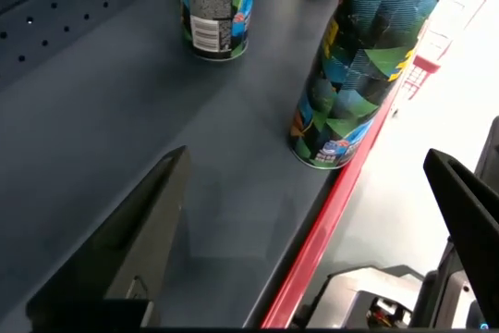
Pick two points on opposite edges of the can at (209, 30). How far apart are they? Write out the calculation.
Real span ≈ 6.2 cm
Edges: (183, 30), (247, 30)
Apparent span = 247 - 183 = 64 px
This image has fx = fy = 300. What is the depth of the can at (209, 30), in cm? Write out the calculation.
Depth = focal length · real span / apparent span = 300 · 6.2 / 64 = 29.1 cm
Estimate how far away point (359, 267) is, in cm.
103.6
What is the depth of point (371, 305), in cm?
96.0
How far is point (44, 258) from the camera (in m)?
0.211
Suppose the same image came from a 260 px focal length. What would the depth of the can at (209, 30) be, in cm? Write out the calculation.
Depth = focal length · real span / apparent span = 260 · 6.2 / 64 = 25.2 cm
